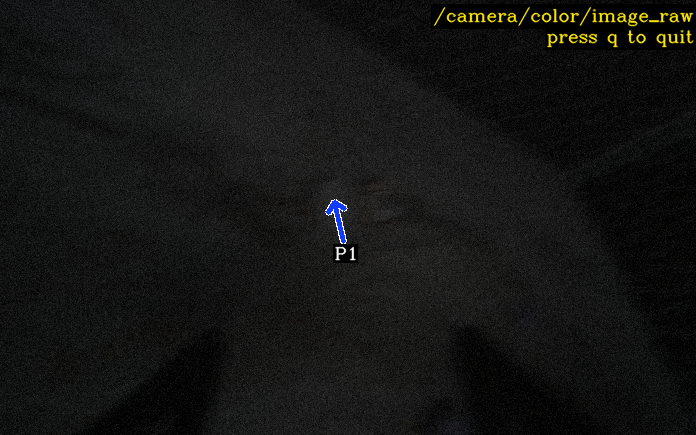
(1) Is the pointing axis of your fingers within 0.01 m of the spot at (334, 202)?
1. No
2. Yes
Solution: 1.
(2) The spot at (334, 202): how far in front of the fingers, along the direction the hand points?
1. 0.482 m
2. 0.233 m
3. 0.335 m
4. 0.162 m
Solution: 4.
